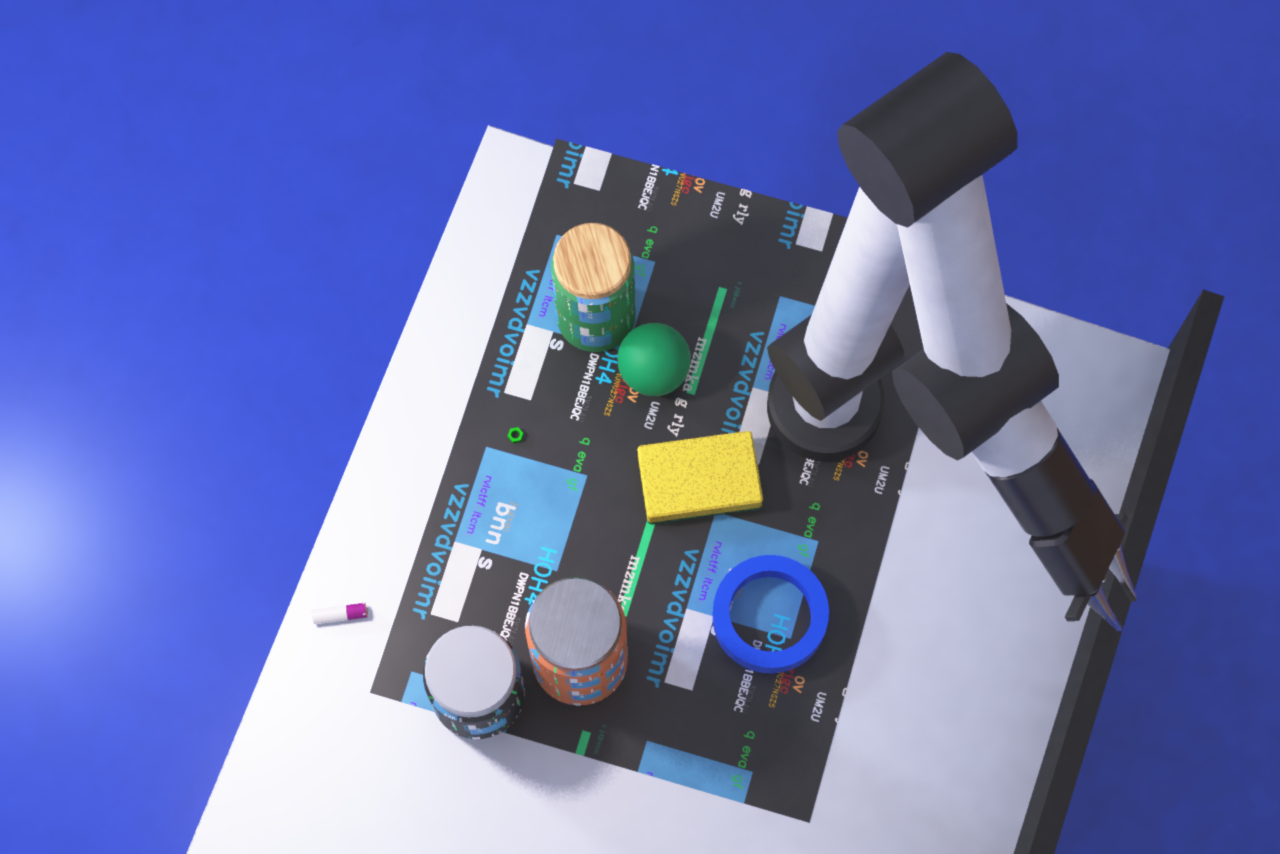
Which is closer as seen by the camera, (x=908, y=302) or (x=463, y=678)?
(x=463, y=678)

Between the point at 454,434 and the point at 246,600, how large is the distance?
0.817 metres

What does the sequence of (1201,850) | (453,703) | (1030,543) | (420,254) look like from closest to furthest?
1. (1030,543)
2. (453,703)
3. (1201,850)
4. (420,254)

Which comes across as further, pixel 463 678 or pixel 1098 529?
pixel 463 678

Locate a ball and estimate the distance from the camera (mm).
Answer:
(654, 359), 2235 mm

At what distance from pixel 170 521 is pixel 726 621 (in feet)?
3.525

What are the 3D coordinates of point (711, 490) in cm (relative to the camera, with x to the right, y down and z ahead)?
(6.6, 5.9, 223.8)

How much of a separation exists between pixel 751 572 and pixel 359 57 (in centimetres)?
129.1

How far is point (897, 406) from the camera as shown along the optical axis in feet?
7.515

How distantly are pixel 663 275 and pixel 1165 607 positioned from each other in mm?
990

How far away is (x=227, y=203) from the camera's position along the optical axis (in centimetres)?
317.4

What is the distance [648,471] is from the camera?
224.4 cm

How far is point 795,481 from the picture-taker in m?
2.268

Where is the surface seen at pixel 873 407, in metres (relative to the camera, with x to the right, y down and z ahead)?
(0.218, -0.018, 2.253)

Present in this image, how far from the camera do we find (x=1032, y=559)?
224.4 centimetres

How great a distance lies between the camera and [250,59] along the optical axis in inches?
127.47

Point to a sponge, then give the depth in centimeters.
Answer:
(700, 477), 224.2 centimeters

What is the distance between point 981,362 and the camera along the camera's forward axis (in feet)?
5.665

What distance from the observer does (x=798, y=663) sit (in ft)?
7.222
